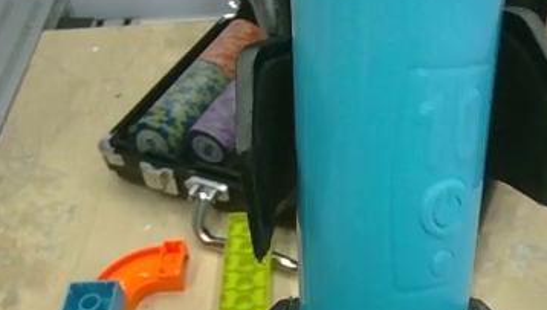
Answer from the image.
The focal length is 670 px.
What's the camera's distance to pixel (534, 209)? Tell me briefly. Roughly 489 mm.
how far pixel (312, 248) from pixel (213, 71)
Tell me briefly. Best guess: 487 mm.
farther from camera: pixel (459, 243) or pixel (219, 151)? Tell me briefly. It's pixel (219, 151).
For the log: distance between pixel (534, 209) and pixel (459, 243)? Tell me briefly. Looks like 416 mm.
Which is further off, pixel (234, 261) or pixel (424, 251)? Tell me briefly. Pixel (234, 261) is the more distant one.
